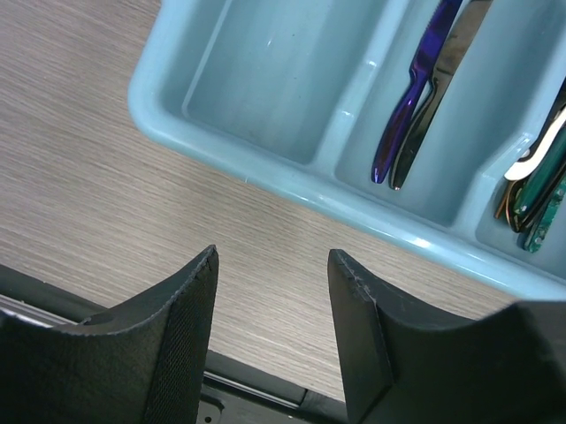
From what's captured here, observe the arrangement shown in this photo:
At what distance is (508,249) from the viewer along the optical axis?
12.33 inches

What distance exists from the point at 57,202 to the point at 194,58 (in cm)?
18.4

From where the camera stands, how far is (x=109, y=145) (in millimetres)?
304

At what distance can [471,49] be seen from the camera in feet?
0.989

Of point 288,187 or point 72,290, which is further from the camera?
point 72,290

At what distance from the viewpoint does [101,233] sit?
30.9 centimetres

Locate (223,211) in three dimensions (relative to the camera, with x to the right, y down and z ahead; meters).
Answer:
(-0.054, -0.002, 0.311)

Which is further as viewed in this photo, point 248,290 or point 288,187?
point 248,290

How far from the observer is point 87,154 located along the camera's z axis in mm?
304

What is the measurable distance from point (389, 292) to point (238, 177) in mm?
145

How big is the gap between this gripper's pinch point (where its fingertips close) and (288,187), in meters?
0.077

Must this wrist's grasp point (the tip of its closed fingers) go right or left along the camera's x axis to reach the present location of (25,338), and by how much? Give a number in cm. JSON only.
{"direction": "left", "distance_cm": 2.7}

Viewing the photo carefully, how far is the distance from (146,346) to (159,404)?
0.018 metres

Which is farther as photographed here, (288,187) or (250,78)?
(250,78)

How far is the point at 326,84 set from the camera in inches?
11.81

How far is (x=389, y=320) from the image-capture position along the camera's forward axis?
74 millimetres

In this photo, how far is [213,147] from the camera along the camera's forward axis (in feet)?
0.704

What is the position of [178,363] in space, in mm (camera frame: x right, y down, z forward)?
(-27, 39, 90)

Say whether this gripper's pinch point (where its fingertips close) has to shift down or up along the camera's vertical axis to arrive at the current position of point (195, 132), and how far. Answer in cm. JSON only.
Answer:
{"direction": "up", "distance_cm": 6.8}

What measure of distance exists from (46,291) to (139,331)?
0.318 metres

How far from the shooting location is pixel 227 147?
21.6 centimetres

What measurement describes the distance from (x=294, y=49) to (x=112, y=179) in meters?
0.195

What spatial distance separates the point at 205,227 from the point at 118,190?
83 mm

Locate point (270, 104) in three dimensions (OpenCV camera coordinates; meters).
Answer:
(-0.012, -0.095, 0.301)

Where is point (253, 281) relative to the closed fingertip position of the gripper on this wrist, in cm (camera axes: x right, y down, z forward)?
(-2.4, 4.3, 16.7)
